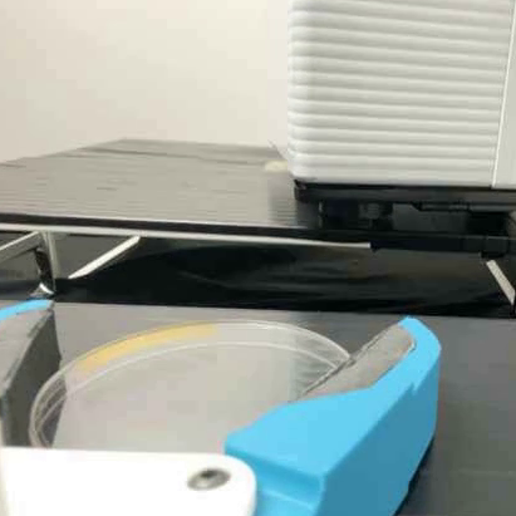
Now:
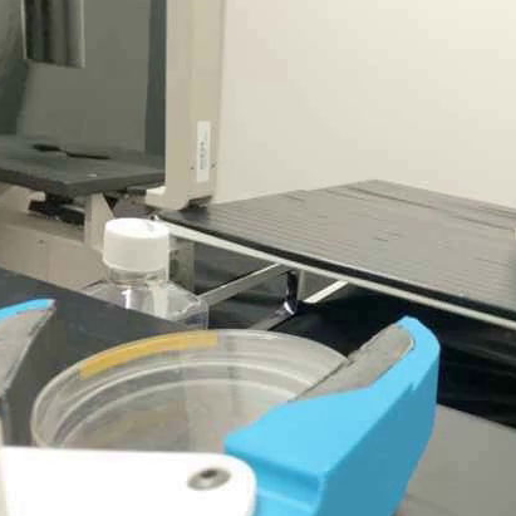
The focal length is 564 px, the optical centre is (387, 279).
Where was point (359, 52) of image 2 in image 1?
[96, 10]
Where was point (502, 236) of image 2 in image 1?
[253, 171]
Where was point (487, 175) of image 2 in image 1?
[263, 122]
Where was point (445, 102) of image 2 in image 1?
[201, 53]
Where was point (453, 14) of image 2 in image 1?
out of view
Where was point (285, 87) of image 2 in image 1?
[21, 59]
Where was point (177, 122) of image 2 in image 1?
out of view
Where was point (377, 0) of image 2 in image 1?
out of view
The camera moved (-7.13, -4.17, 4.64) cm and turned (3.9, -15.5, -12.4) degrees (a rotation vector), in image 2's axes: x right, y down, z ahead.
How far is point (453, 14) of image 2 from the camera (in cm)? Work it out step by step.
In image 1: out of view, so can't triangulate
Estimated depth ≈ 108.9 cm
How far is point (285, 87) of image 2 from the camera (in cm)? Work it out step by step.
In image 1: (21, 59)
Lens distortion: small
With the camera's turn undone = (21, 59) rotated by (-3.9, 15.5, 12.4) degrees = (257, 75)
Shift in x = 257 - 285 = -28 px
Pixels from centre = 257 - 387 = -130 px
Depth = (focal length × move right - pixels from centre × move ahead) / shift = (564 × (-7.13) - (-130) × 4.64) / (-28) = (-4021.32 - (-603.2)) / (-28) = -3418.12 / (-28) = 122.1 cm
